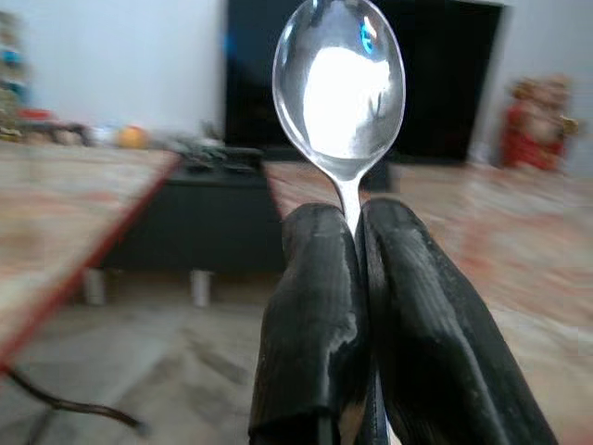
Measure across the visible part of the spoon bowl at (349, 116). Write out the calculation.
Physical size ~ 4.0 cm
Edges: (278, 116), (403, 116)
Size in pixels = 403 - 278 = 125 px
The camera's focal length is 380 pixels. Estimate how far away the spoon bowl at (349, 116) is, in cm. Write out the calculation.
Depth = focal length * physical size / size in pixels = 380 * 4.0 / 125 = 12.2 cm
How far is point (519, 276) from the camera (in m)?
0.418
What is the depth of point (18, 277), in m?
0.348
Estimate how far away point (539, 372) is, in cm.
27.8
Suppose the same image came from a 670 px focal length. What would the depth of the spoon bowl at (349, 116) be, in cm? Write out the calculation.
Depth = focal length * physical size / size in pixels = 670 * 4.0 / 125 = 21.4 cm
